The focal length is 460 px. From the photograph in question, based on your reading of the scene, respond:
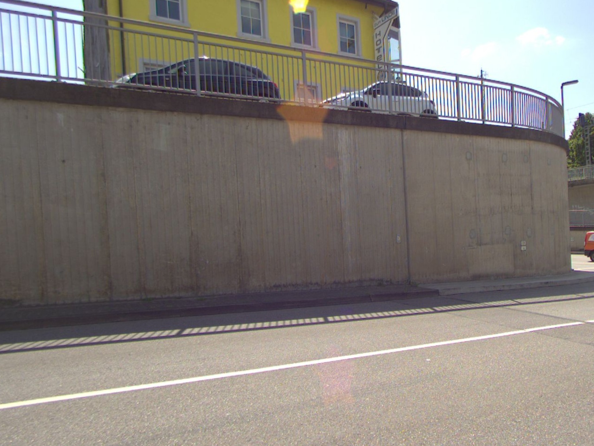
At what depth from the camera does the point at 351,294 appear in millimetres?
9731

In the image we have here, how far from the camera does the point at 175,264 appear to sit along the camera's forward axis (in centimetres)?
926

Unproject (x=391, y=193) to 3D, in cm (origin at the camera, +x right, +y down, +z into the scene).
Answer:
(243, -71, 1159)

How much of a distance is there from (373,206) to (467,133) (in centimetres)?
399

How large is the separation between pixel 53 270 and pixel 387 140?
7.76 meters

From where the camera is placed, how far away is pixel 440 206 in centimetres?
1237

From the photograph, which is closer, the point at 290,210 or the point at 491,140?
the point at 290,210

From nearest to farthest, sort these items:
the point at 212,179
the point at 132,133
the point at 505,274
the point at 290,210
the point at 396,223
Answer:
the point at 132,133 < the point at 212,179 < the point at 290,210 < the point at 396,223 < the point at 505,274

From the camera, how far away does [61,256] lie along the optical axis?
27.7 ft

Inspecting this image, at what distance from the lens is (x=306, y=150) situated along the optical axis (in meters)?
10.6

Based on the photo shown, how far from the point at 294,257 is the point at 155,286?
299 cm

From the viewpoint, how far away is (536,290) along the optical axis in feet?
35.3

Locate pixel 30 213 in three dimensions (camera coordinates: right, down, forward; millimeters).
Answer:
(-4490, -144, 8238)

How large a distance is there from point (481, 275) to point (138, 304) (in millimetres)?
9394

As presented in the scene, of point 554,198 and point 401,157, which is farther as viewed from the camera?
point 554,198

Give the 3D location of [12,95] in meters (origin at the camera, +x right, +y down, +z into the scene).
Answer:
(-4.71, -2.02, 8.16)

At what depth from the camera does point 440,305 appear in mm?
8749

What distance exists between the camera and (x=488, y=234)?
523 inches

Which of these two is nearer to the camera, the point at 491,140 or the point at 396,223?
the point at 396,223

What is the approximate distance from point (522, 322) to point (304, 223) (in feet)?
16.6

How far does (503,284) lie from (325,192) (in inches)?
218

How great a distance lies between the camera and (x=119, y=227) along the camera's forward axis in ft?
29.0

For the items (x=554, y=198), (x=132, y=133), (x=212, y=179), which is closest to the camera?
(x=132, y=133)
